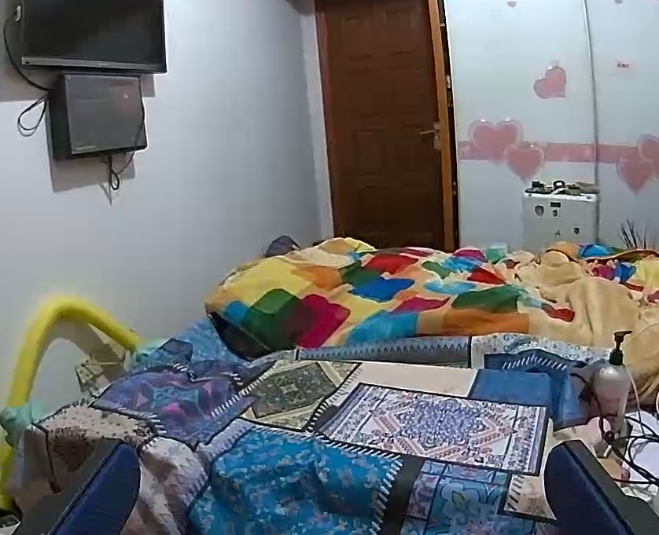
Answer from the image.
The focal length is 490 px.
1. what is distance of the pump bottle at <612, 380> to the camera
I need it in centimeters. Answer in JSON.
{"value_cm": 71.3}
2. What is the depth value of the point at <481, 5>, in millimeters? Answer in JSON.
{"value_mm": 2221}
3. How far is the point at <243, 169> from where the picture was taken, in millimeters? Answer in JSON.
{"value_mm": 2511}
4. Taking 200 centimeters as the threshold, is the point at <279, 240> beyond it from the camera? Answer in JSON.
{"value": true}
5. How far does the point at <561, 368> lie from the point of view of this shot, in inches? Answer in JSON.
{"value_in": 31.7}
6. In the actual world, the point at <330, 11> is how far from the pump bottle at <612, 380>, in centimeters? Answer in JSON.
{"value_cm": 313.6}
